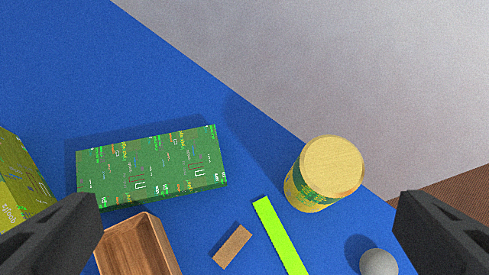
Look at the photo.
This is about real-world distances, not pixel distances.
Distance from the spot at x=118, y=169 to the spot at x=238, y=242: 17.7 centimetres
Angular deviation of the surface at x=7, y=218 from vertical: 90 deg
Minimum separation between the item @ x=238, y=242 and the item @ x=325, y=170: 6.4 centimetres
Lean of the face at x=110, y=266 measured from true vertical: 0 deg
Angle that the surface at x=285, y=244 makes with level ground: 0 deg
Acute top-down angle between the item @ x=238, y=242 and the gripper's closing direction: 49 deg
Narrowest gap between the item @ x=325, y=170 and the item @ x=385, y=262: 6.8 centimetres
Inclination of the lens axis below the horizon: 70 deg
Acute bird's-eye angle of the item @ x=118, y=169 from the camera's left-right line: 13 deg
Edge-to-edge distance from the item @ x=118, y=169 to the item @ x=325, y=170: 7.5 centimetres
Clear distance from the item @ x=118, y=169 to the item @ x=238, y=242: 5.3 centimetres
